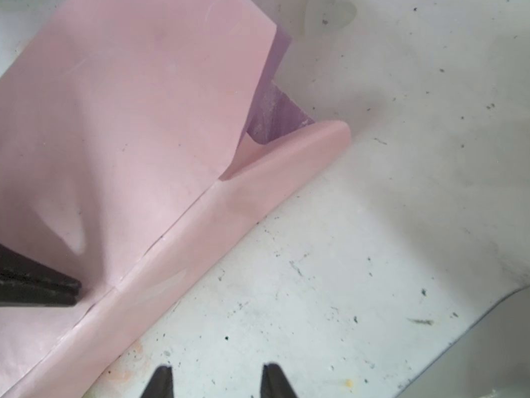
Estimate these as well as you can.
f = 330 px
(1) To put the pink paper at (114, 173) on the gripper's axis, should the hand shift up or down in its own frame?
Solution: up
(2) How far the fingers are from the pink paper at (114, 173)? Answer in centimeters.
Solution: approximately 9.7 centimetres
